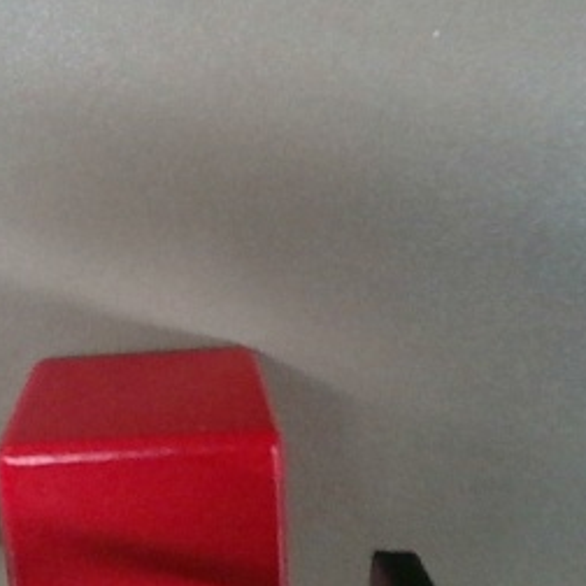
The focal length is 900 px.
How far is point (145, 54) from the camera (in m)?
0.181
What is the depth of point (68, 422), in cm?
15.9
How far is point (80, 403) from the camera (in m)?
0.168
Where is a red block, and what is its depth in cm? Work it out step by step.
Pixel: (138, 463)
Opposite edges: (2, 526), (281, 513)
Size in the image = √((281 - 2)² + (526 - 513)²) = 279 px
Actual size ≈ 4.7 cm
Distance from the camera = focal length × actual size / size in the image = 900 × 4.7 / 279 = 15.2 cm
